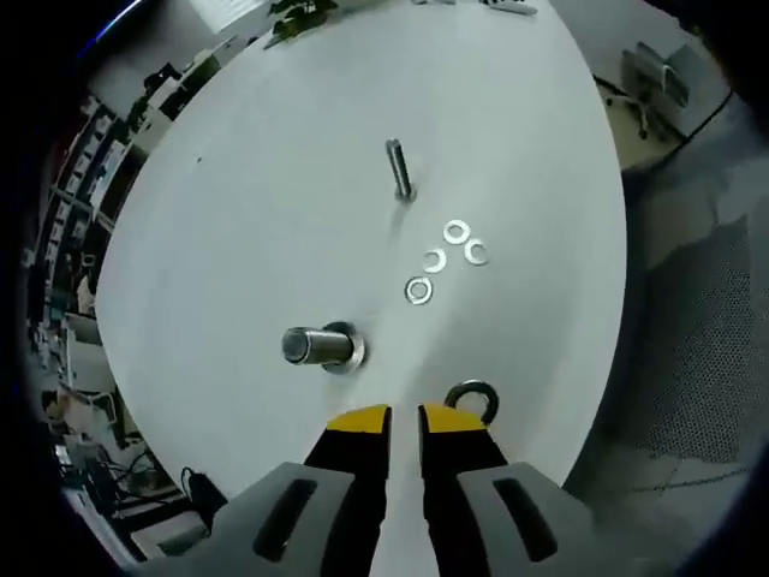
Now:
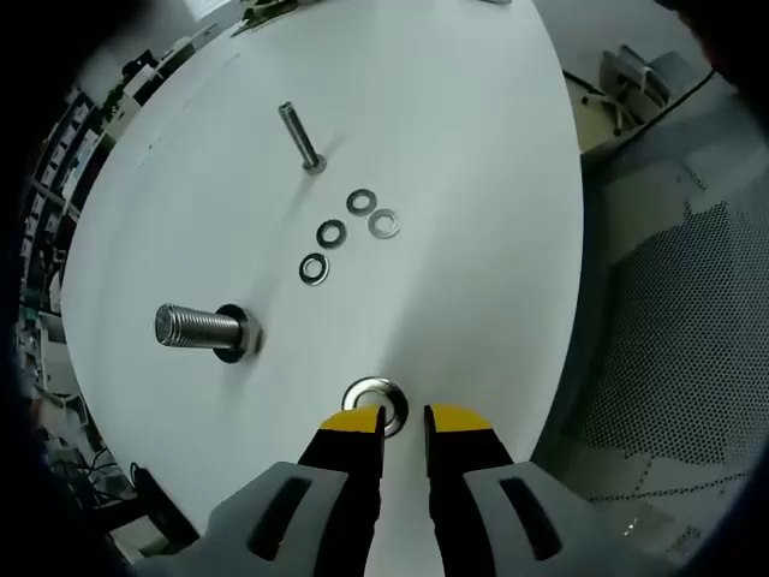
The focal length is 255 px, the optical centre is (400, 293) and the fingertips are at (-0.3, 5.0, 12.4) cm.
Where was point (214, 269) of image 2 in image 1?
[308, 288]
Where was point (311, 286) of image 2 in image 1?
[417, 306]
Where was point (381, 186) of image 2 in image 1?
[471, 217]
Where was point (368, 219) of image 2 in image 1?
[463, 247]
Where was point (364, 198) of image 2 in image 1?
[458, 228]
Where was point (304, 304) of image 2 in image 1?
[411, 322]
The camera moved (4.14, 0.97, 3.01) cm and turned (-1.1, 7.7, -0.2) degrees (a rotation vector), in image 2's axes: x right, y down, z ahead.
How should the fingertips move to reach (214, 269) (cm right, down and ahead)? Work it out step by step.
Match in image 1: (308, 288)
Lens distortion: too large to triangulate
Depth by eye ≈ 15.4 cm
Right of the camera ≈ -14.0 cm
Down from the camera ≈ -1.8 cm
From the fingertips = (right, down, depth) - fingertips = (-14.0, -1.8, 15.4) - (-0.3, 5.0, 12.4) = (-13.7, -6.8, 3.0) cm
Would closing now pinch that exact spot? no
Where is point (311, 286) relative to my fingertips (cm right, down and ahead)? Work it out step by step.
Match in image 1: (417, 306)
Lens distortion: small
Without the rotation = (417, 306) rotated by (1.1, -7.7, 0.2) degrees = (383, 301)
Shift in x = 383 - 311 = 72 px
Pixels from centre = 383 - 400 = -17 px
Depth = (focal length * move right - pixels from centre * move ahead) / shift = (255 * 4.14 - (-17) * 3.01) / 72 = (1055.7 - (-51.17)) / 72 = 1106.87 / 72 = 15.4 cm
Right of the camera ≈ -5.6 cm
Down from the camera ≈ -0.4 cm
From the fingertips = (right, down, depth) - fingertips = (-5.6, -0.4, 15.4) - (-0.3, 5.0, 12.4) = (-5.3, -5.4, 3.0) cm
Would closing now pinch that exact spot? no
